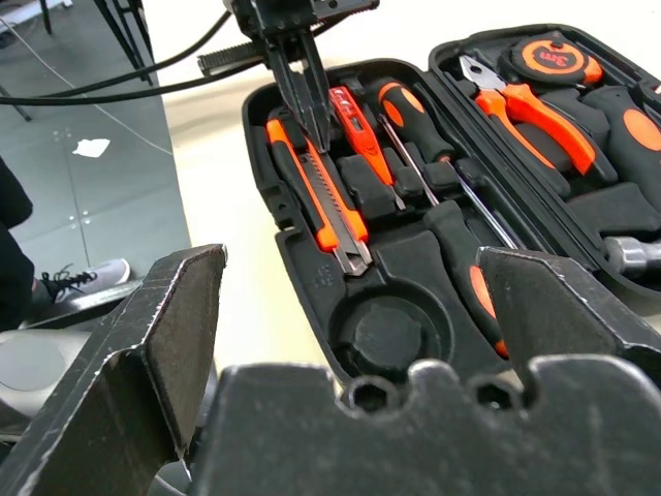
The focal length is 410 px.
Query: Which is nearest the camera out of the spot at column 300, row 474 and the pliers near column 527, row 109?
Result: spot at column 300, row 474
Query: Using depth, how far is the pliers near column 527, row 109 from the round tape measure near column 554, row 58? In cm, please.
Result: 6.3
Query: Which is at less depth: the round tape measure near column 554, row 58 or the spot at column 326, row 88?
Result: spot at column 326, row 88
Query: Along the viewing direction, how far away is the spot at column 446, row 106? In cm, please.
Result: 27.8
Query: The spot at column 206, row 137 vs the spot at column 271, row 285: is the first one farther from the camera? Reply YES or NO.
Result: YES
Query: What distance is the spot at column 523, row 150 from the camera at? In cm, please.
Result: 25.2
